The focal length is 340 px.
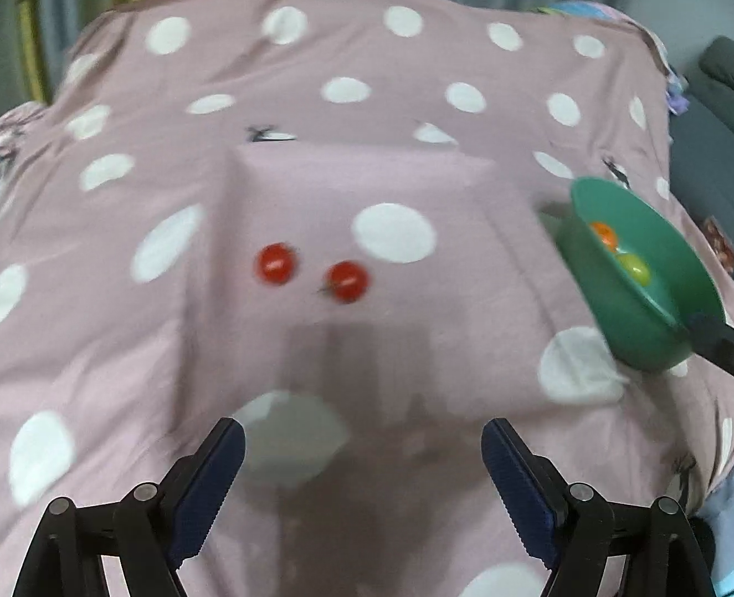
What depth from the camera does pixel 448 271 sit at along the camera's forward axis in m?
0.26

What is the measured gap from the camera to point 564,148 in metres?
0.48

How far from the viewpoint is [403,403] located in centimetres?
19.3

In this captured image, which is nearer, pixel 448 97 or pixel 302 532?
pixel 302 532

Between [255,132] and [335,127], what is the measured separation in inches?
3.83

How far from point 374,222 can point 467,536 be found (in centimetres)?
24.2

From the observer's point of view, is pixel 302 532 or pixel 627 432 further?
pixel 627 432

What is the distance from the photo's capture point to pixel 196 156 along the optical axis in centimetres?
31.6

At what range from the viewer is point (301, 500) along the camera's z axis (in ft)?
0.47

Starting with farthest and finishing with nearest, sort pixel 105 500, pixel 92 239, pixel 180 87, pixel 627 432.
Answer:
1. pixel 180 87
2. pixel 92 239
3. pixel 627 432
4. pixel 105 500

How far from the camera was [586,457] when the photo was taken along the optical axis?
157 millimetres

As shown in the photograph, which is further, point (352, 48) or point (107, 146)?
point (352, 48)

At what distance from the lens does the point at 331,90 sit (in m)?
0.45

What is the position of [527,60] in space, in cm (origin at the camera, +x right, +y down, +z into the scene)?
(30.2, -46.2, 48.0)

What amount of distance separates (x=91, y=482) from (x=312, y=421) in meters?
0.14

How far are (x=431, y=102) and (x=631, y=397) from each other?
0.48 meters

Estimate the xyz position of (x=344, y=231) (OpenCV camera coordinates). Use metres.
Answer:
(-0.018, -0.054, 0.274)

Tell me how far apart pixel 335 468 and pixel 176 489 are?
4.26 inches

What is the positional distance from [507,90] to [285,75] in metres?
0.38

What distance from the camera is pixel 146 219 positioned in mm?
247

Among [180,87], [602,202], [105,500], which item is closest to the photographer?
[105,500]

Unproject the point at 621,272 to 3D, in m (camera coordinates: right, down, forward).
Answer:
(0.176, -0.022, 0.188)

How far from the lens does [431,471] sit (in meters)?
0.16
